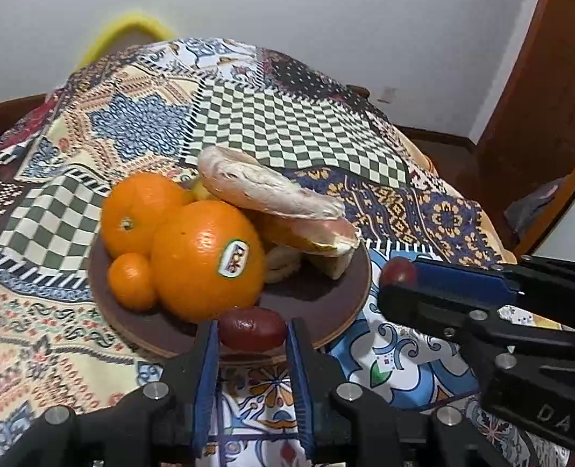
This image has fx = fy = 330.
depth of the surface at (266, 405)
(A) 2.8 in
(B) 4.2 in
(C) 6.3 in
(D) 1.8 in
(C)
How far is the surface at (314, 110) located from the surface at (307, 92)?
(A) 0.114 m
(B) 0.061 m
(B)
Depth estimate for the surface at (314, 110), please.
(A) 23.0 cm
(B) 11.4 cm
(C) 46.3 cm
(C)
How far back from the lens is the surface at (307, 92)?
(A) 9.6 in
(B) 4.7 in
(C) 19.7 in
(C)
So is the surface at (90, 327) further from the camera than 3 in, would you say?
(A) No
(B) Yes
(B)
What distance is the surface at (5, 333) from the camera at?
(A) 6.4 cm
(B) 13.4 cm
(B)
